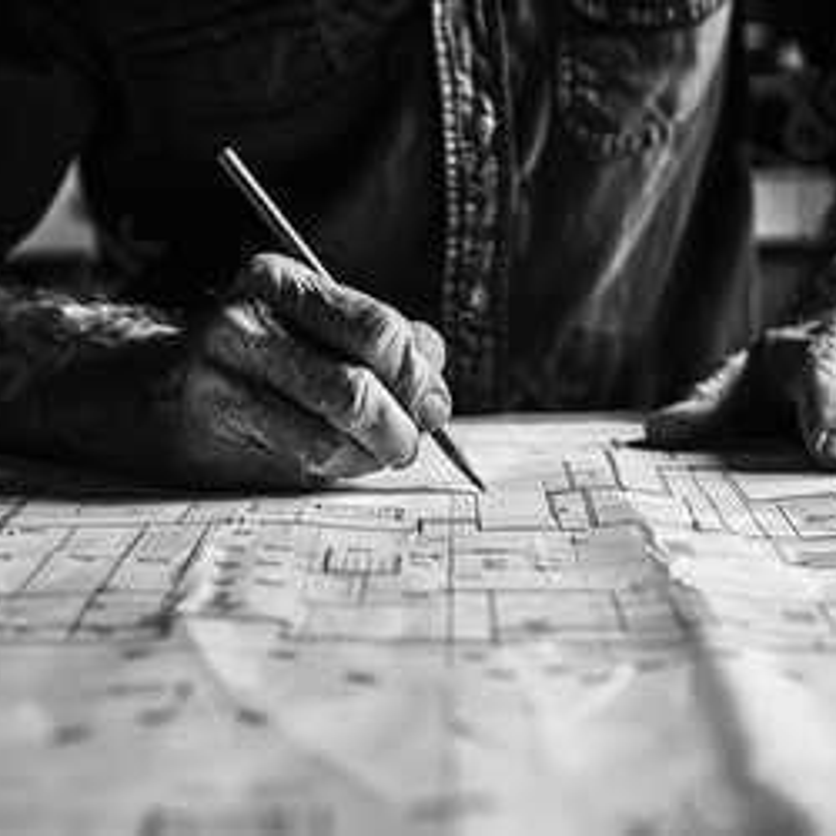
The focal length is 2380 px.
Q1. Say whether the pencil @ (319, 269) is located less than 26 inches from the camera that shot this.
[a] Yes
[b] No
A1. [b] No

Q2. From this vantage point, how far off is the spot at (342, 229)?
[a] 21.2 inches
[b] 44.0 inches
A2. [b] 44.0 inches

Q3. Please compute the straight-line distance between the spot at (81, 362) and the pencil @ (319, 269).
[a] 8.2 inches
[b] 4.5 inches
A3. [b] 4.5 inches

